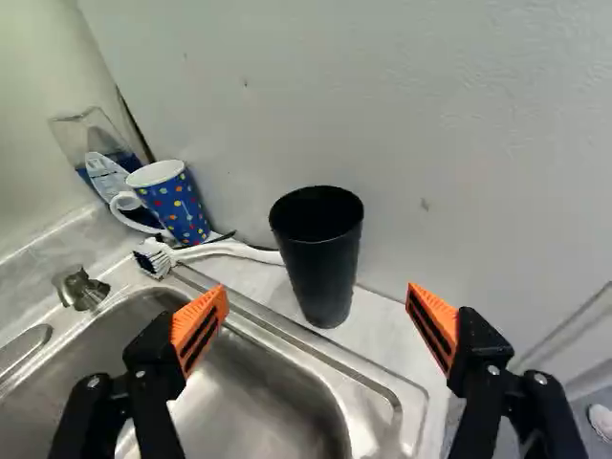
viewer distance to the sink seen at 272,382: 28.1 cm
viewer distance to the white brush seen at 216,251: 39.7 cm
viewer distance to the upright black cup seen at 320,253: 19.0 cm
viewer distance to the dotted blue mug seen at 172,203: 36.4 cm
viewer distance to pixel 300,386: 26.3 cm
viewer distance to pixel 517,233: 18.8 cm
